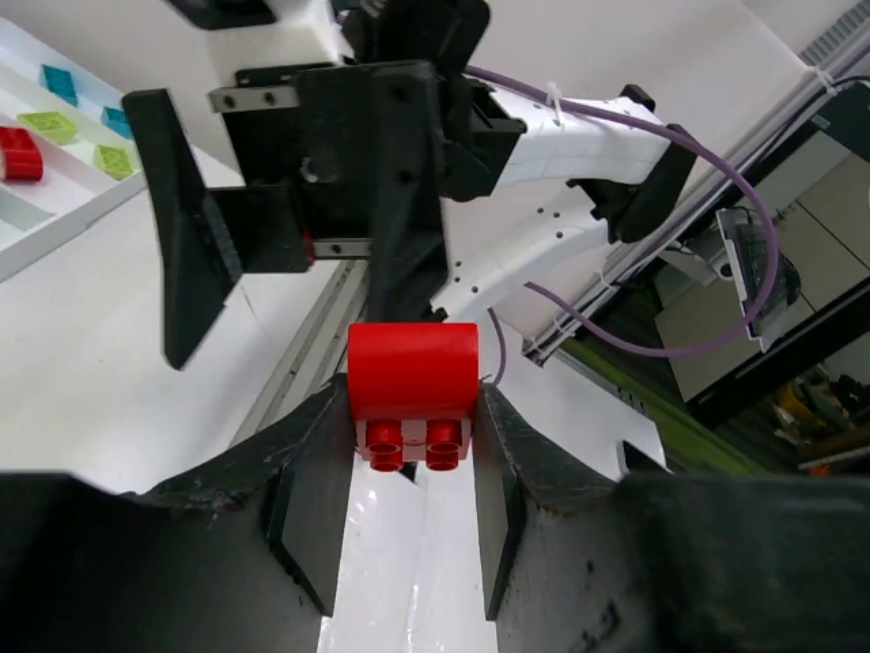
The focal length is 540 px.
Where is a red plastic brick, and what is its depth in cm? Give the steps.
Position in the image: (19, 153)
Endpoints: (21, 129), (21, 180)
Apparent size = 180 - 129 = 51 px
True size: about 5.3 cm
Distance from the camera = focal length * true size / apparent size = 540 * 5.3 / 51 = 56.1 cm
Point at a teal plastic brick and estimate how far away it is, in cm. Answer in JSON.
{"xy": [56, 80], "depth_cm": 65.8}
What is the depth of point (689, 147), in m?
0.450
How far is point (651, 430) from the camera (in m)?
1.001
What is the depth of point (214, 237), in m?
0.267
